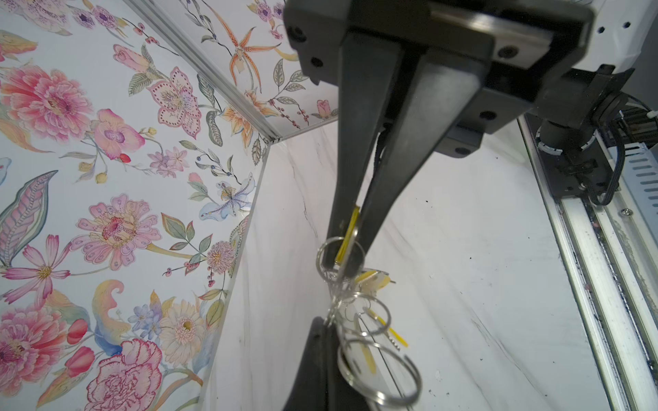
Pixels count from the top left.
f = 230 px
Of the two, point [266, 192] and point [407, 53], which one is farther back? Point [266, 192].
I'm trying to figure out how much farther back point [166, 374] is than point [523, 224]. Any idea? 17.2 cm.
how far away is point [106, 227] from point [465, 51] 67.2 cm.
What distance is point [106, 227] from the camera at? 49.5 cm.
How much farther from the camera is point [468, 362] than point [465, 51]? 26.7 cm.
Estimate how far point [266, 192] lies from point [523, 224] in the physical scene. 65.6 cm.
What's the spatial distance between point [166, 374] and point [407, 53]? 75.2 cm.
